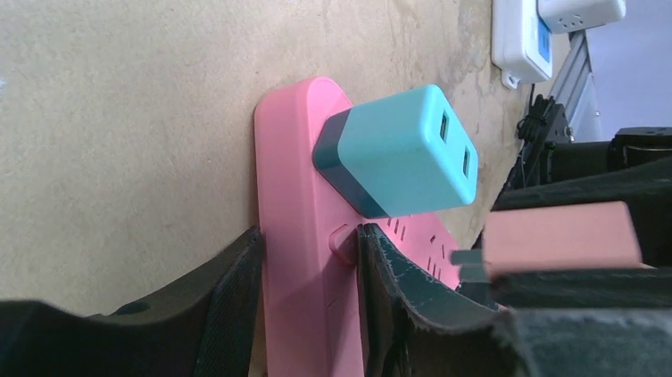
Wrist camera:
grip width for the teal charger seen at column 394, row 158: 5.2 centimeters.
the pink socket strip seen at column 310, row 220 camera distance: 13.5 centimeters.
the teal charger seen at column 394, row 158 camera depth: 12.0 centimeters.
